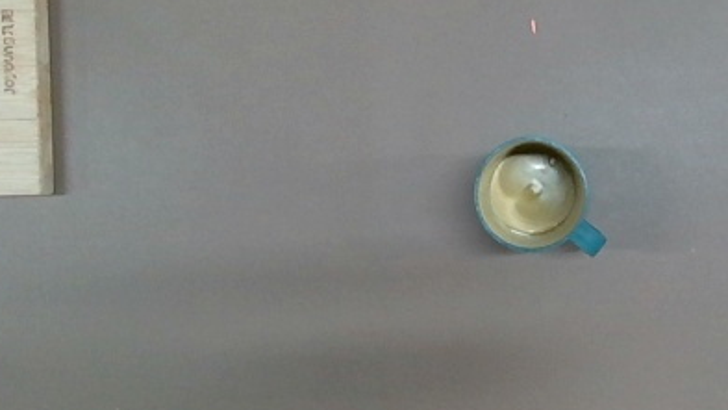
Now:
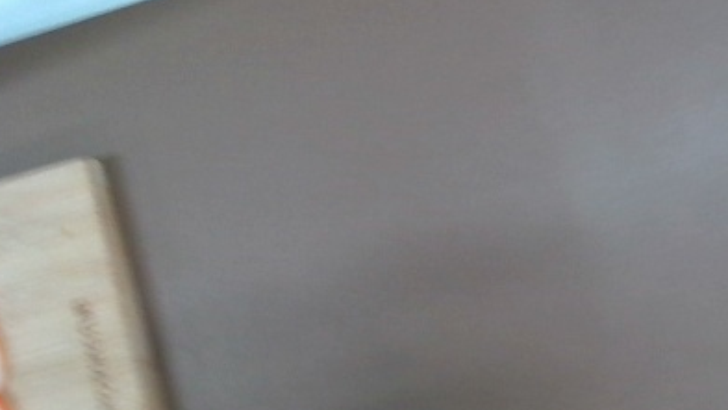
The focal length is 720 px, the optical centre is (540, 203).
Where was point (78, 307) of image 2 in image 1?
[3, 12]
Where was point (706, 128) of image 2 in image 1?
[474, 5]
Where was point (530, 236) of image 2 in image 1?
[335, 47]
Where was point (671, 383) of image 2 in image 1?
[405, 172]
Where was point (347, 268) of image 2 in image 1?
[204, 37]
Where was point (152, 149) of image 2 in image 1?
out of view
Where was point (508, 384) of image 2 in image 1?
[294, 145]
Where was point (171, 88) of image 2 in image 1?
out of view
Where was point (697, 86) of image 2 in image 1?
out of view
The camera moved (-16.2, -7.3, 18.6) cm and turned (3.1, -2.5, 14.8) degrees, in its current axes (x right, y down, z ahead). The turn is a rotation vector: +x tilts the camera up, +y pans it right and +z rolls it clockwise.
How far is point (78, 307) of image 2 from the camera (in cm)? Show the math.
In image 1: (3, 12)
Lens distortion: too large to triangulate
Depth by eye ≈ 42.7 cm
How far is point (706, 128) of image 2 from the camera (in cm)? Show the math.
In image 1: (474, 5)
Lens distortion: small
Without the rotation = (474, 5) rotated by (-3.1, 2.5, -14.8) degrees = (463, 66)
Disparity in x = 463 - 706 = -243 px
Pixels from centre = 463 - 540 = -77 px
Depth = (focal length * move right - pixels from centre * move ahead) / disparity = (720 * (-16.2) - (-77) * 18.6) / (-243) = (-11664 - (-1432.2)) / (-243) = -10231.8 / (-243) = 42.1 cm
